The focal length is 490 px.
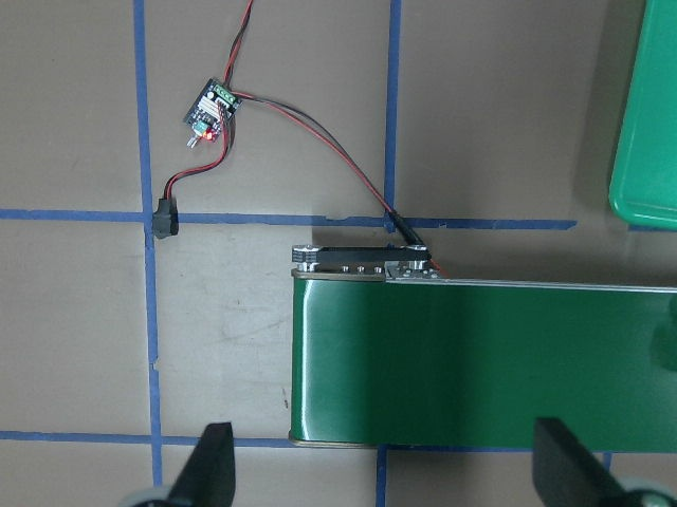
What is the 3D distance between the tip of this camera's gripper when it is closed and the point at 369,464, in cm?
40.0

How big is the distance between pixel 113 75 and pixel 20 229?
181mm

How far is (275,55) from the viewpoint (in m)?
0.463

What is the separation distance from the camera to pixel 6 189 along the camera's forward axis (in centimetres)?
48.4

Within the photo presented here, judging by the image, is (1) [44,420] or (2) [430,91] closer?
(2) [430,91]

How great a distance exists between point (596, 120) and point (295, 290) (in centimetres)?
32.9

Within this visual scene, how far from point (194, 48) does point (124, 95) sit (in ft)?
0.267

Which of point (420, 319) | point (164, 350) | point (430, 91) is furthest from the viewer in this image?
point (164, 350)

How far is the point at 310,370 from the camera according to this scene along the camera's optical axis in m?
0.430

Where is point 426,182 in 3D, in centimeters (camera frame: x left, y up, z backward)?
(-8.4, 7.2, -47.9)

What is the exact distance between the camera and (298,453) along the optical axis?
0.523m

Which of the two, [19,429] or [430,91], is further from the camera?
[19,429]

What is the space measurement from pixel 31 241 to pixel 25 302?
6.4cm

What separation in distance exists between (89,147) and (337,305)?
0.290 meters

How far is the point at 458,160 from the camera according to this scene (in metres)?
0.476

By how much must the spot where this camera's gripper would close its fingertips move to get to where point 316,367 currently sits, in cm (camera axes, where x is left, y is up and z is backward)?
(3.4, -4.0, -26.9)

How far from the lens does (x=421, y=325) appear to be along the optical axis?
1.390 ft

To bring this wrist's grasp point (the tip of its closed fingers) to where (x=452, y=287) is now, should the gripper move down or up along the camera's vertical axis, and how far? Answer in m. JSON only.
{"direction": "up", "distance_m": 0.030}

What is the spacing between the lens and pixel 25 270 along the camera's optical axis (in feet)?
1.626

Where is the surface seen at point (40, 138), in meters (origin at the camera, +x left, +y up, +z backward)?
(0.293, 0.114, -0.476)

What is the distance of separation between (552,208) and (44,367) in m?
0.543

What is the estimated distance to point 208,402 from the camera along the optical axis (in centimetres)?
51.5

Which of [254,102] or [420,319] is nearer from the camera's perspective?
[420,319]

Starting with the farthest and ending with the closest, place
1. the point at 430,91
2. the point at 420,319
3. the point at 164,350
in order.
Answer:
the point at 164,350, the point at 430,91, the point at 420,319

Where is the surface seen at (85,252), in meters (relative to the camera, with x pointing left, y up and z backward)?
(0.257, 0.002, -0.493)

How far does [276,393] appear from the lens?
0.513 metres

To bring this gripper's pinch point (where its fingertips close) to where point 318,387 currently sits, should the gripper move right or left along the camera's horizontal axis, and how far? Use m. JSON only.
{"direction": "left", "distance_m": 0.032}
